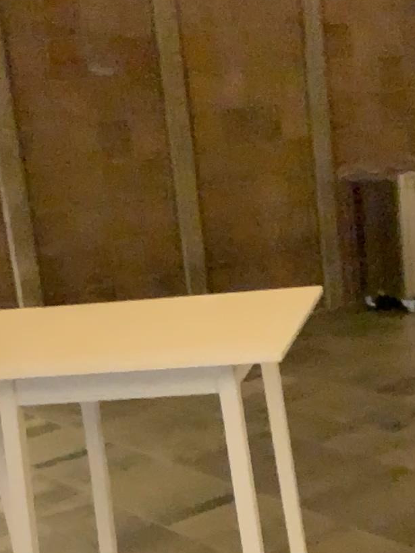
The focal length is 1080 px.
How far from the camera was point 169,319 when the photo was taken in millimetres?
1956

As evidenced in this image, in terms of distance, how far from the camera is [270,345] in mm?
1826

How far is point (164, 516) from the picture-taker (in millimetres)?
4262

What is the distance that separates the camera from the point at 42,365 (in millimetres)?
1782

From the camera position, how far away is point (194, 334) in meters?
1.85

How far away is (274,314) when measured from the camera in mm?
1906

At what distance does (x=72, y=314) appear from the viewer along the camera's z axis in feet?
6.99
